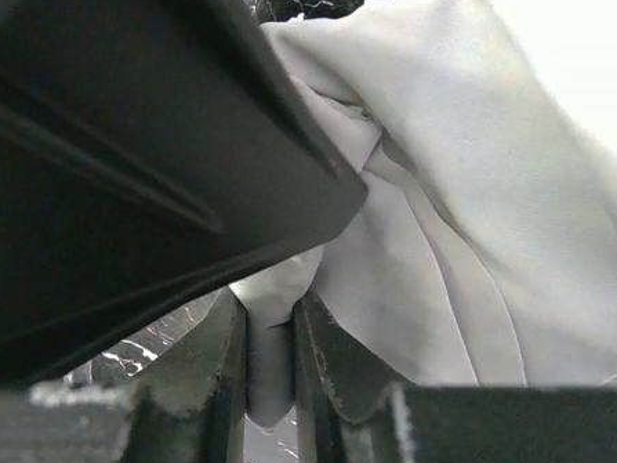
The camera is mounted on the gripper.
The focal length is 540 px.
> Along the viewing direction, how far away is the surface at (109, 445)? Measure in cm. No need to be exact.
Approximately 4 cm.
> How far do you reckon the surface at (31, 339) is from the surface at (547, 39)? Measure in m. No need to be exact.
approx 0.10 m
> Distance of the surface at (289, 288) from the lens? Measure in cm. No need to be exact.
That's 12 cm.
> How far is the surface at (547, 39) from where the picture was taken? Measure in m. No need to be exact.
It's roughly 0.10 m from the lens.
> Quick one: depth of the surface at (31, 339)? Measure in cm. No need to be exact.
Estimated at 7 cm.
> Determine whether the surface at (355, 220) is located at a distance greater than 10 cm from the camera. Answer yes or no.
Yes
